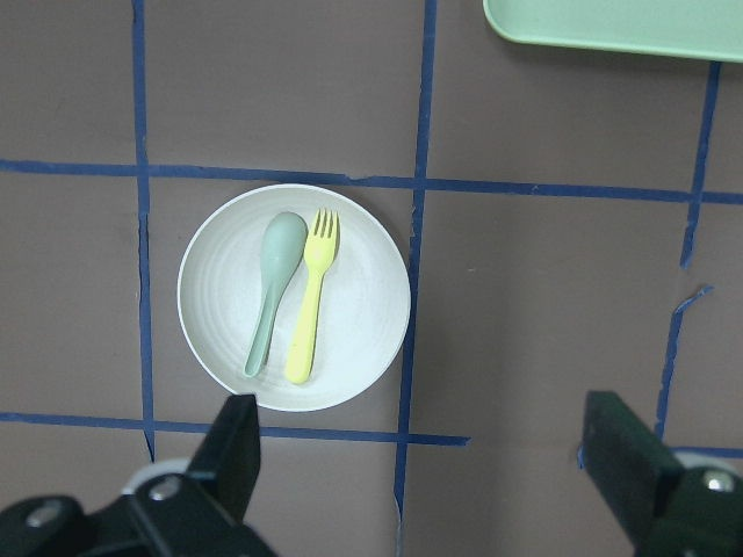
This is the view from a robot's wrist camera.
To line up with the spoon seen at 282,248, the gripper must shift left.
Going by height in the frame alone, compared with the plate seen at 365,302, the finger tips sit lower.
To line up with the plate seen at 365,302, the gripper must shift left.
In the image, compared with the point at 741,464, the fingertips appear higher.
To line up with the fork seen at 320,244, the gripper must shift left.
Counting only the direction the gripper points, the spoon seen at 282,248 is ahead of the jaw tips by 306 mm.
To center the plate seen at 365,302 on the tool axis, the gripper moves 33 mm left and 52 mm down.
